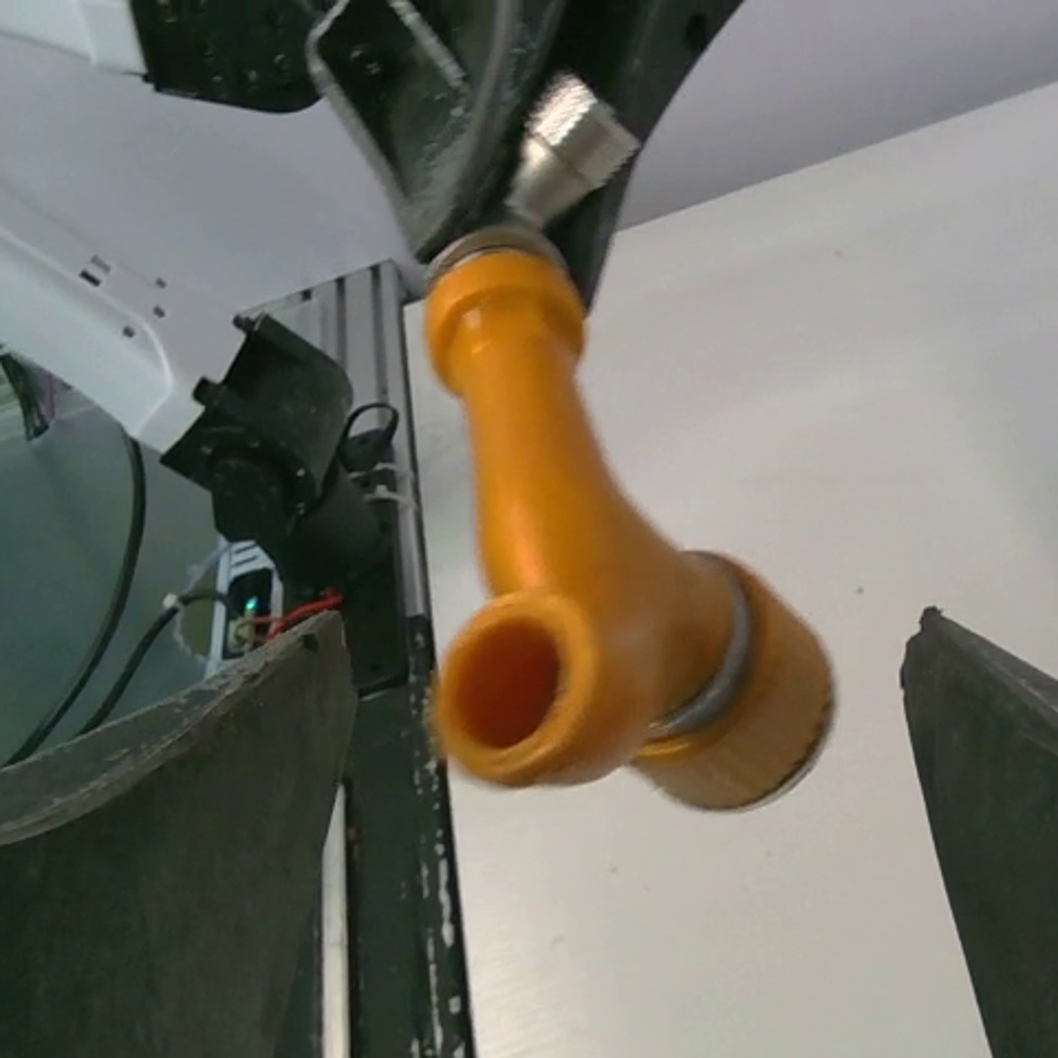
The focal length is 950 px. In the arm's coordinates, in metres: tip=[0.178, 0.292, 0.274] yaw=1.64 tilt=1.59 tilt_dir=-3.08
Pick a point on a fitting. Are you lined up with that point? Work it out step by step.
Fitting: pixel (635, 660)
Where the gripper would land if lowered vertically: (630, 637)
Offset right in the picture ~ 0.010 m
Offset up in the picture ~ -0.026 m
Picture right, in the arm's axes = (cos(yaw), sin(yaw)) = (cos(1.64), sin(1.64)) = (-0.069, 0.998)
Picture up, in the arm's axes = (-sin(yaw), cos(yaw)) = (-0.998, -0.069)
Move = offset right * picture right + offset up * picture up = 0.010 * (-0.069, 0.998) + (-0.026) * (-0.998, -0.069) = (0.025, 0.012) m
New position = tip + move = (0.178, 0.292) + (0.025, 0.012) = (0.203, 0.304) m
Distance to move = sqrt(0.025**2 + 0.012**2) = 0.028 m
Lined up (within 0.02 m)? 0.028 >= 0.02, so no
